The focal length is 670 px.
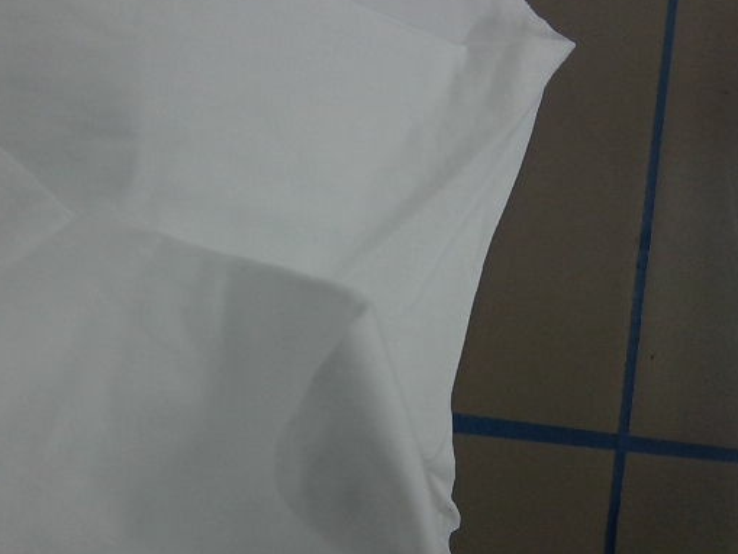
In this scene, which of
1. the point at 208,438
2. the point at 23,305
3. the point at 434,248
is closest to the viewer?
the point at 23,305

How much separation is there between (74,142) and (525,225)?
23.6 centimetres

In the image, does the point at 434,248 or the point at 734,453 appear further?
the point at 734,453

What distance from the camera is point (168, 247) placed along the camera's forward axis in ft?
0.863

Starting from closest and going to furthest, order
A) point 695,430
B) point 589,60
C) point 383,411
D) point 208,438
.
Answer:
1. point 383,411
2. point 208,438
3. point 589,60
4. point 695,430

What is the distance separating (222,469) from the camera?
10.39 inches

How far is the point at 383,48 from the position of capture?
1.065 feet

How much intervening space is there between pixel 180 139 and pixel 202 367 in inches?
3.56

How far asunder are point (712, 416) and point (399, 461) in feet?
1.204

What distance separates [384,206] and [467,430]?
0.125 m

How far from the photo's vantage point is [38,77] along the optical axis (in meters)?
0.240

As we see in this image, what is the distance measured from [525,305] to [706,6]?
0.927ft

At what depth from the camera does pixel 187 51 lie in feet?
0.887

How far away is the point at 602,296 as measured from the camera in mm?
411

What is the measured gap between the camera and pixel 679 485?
451mm

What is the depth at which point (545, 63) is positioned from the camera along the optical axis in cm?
36.3

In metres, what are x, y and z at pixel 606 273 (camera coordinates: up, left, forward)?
(0.002, -0.147, 0.414)

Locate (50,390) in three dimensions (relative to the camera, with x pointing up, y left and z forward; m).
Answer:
(-0.040, 0.112, 0.239)

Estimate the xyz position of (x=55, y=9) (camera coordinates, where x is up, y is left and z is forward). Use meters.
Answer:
(0.097, 0.114, 0.244)

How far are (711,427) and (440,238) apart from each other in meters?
0.276

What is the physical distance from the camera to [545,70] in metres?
0.364

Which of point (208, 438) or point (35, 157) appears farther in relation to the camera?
point (208, 438)
